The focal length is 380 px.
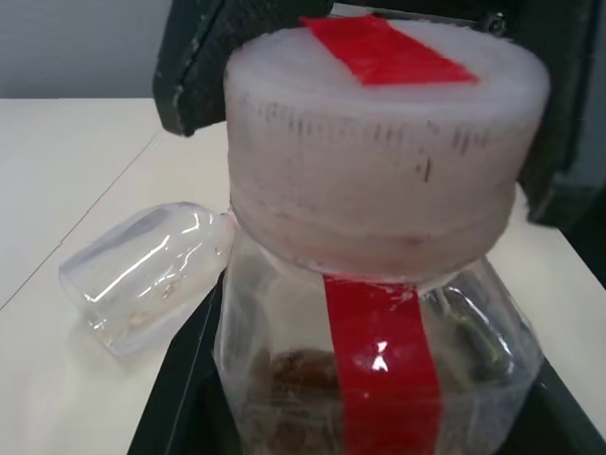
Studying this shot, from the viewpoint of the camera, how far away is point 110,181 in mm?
368

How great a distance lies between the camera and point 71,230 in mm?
308

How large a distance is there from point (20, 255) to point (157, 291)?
0.501 feet

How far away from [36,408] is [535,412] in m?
0.227

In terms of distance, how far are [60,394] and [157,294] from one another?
0.232 feet

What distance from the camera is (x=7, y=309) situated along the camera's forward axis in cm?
24.1

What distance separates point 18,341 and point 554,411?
26.9 cm

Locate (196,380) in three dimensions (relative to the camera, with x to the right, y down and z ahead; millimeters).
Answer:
(-17, 24, 59)

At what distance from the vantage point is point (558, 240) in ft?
0.892

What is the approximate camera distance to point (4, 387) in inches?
7.86

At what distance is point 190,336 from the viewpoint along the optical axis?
0.067 m

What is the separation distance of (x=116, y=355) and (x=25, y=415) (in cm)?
4.8

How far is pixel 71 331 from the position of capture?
227 millimetres

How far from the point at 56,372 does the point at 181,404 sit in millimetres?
199

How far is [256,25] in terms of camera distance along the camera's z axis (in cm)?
6.2

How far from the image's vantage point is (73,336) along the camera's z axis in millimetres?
225

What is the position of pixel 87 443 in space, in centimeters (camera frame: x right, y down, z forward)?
(-10.2, 10.3, 17.7)

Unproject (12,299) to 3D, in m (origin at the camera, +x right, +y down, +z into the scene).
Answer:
(-0.193, 0.048, 0.247)
